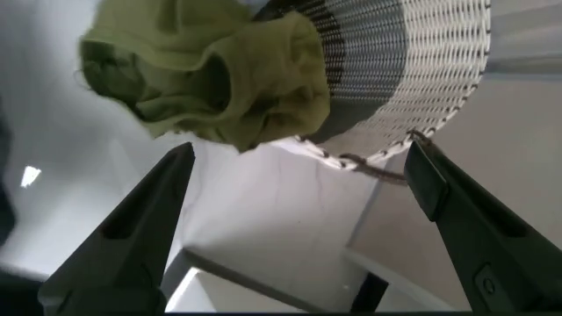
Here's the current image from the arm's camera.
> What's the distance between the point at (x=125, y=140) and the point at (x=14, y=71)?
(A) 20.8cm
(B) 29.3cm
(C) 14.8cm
(A)
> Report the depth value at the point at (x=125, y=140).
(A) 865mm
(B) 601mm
(B)
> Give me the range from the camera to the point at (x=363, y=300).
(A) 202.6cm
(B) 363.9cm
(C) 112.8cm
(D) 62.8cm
(C)
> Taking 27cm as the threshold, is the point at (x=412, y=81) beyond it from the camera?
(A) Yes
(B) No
(A)
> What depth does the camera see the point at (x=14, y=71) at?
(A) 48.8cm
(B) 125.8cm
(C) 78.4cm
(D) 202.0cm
(A)
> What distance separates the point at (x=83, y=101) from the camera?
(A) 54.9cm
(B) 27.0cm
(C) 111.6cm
(A)
